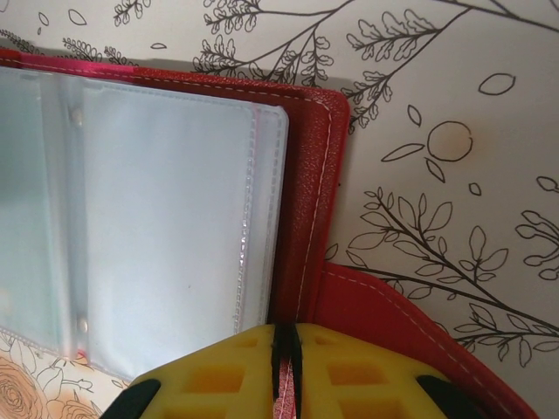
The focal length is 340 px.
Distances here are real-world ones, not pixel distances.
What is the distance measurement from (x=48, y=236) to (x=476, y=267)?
0.12m

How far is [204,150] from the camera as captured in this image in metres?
0.08

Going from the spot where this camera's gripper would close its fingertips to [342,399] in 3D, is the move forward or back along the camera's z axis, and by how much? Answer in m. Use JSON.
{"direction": "back", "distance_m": 0.036}

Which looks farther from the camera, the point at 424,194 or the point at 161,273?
the point at 161,273

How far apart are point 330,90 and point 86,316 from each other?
10.8 cm

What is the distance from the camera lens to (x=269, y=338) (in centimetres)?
8.1

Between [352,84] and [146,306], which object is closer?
[352,84]

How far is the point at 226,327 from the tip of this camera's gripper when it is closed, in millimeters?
17

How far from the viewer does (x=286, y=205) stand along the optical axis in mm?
86

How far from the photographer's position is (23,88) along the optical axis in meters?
0.10

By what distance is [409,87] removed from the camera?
0.242 feet

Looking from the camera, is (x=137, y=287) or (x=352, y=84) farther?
(x=137, y=287)

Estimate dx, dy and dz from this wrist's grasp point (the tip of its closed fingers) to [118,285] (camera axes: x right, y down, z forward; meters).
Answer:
(-0.052, -0.012, 0.013)

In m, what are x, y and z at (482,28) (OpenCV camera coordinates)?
(0.040, -0.036, 0.067)

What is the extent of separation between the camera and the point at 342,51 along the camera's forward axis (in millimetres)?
77

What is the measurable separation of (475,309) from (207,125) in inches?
3.04

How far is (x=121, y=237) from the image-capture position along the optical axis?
0.330 feet

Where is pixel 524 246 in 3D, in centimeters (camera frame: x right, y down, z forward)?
(5.3, 0.8, 7.3)

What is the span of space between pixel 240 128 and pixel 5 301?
118mm

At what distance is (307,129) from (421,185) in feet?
0.10

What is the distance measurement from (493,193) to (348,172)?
0.103 feet

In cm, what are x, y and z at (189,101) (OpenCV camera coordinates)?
(-2.2, -2.6, 8.3)

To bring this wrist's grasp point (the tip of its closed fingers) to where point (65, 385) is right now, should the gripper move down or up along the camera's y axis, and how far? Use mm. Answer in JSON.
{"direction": "down", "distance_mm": 37}

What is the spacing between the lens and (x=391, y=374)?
0.212 ft

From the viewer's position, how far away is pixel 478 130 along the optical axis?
0.07 metres
